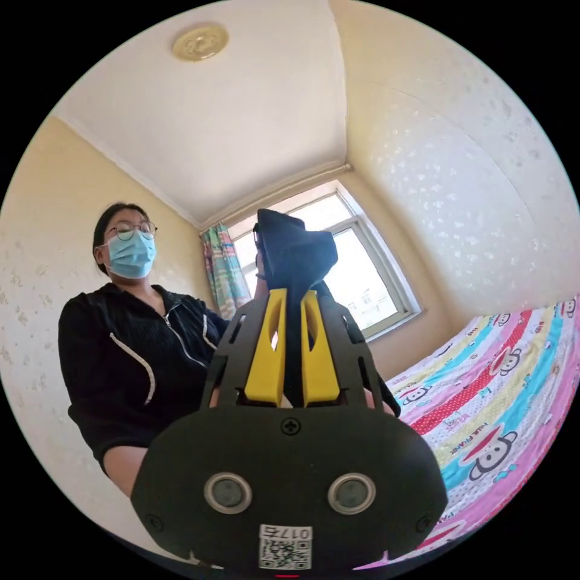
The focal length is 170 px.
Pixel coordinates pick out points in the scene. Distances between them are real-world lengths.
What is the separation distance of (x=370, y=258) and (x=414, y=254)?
1.729ft

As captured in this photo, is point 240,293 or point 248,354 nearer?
point 248,354

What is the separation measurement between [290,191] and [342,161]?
941 mm

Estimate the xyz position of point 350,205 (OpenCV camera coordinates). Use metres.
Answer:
(0.820, -1.189, 1.967)

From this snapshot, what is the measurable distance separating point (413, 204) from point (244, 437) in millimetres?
1934

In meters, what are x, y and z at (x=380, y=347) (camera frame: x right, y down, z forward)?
(0.863, 0.494, 1.410)

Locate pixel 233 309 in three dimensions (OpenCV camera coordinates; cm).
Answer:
(-54.2, 14.0, 158.4)

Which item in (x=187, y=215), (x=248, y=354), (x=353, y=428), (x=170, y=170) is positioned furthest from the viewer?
(x=187, y=215)

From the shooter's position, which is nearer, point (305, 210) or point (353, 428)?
point (353, 428)

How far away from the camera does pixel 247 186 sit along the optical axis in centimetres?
197.4

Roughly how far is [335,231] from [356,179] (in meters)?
0.856

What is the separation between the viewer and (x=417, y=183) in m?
1.027

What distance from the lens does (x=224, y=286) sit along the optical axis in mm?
1729

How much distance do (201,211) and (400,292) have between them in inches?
108.98

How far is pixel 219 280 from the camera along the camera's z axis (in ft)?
5.813

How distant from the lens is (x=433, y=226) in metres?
1.109

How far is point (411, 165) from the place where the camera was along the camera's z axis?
3.165 feet

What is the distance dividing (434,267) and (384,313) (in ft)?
2.412

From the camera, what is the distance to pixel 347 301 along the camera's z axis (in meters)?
1.785

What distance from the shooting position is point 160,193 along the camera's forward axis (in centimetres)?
144.8

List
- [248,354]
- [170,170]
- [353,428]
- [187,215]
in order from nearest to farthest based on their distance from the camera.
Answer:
[353,428] < [248,354] < [170,170] < [187,215]

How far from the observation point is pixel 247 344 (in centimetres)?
7.7

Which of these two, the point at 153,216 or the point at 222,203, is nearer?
the point at 153,216
